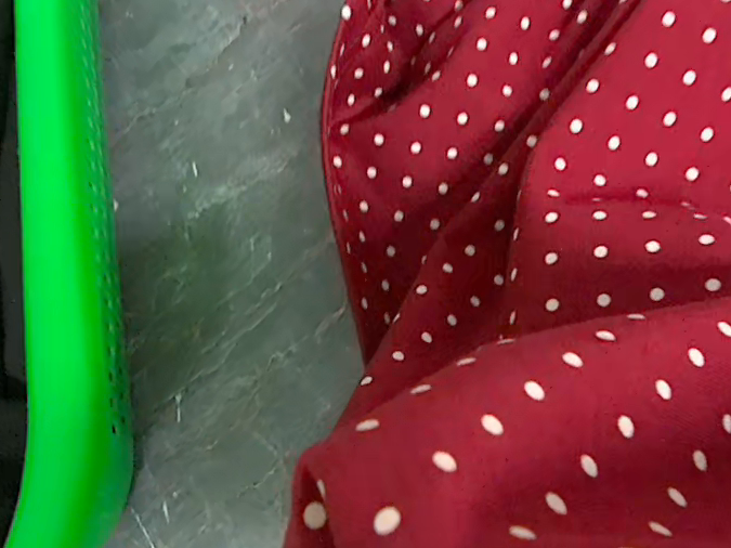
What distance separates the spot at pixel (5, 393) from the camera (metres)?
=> 0.247 metres
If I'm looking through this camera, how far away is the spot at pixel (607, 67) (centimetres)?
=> 21.0 centimetres
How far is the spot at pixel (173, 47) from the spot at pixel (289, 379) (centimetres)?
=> 13.7 centimetres
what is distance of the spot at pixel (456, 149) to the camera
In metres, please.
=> 0.226 metres
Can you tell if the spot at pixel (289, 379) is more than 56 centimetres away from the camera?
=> no
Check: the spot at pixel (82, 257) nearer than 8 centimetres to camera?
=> no
